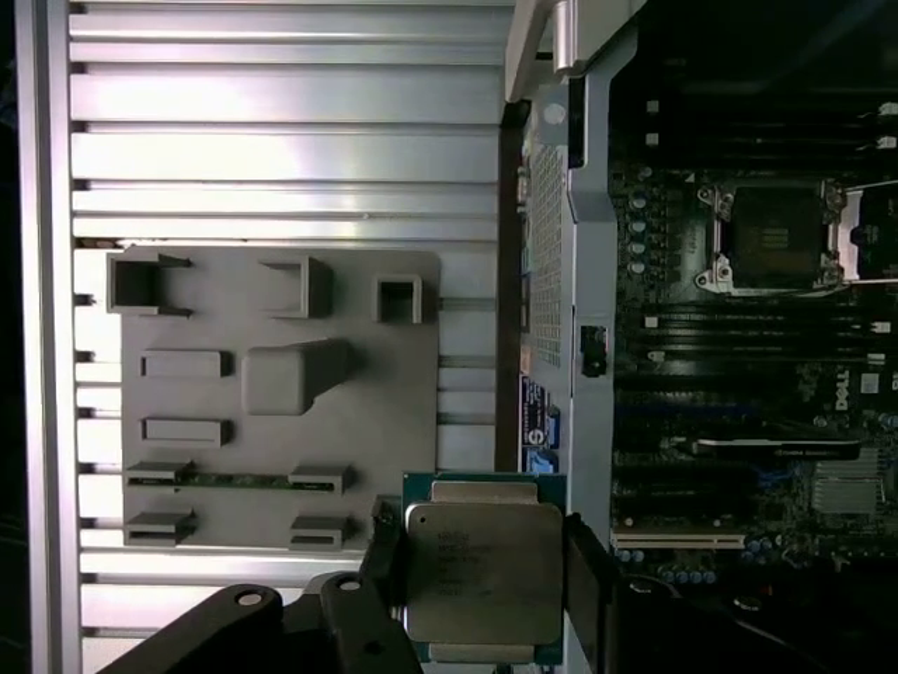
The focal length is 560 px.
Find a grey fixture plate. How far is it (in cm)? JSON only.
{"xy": [268, 393], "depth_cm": 24.0}
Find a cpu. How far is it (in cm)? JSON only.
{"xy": [484, 567], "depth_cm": 14.8}
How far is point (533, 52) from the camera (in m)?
0.258
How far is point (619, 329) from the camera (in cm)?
36.1
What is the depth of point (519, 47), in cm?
26.5
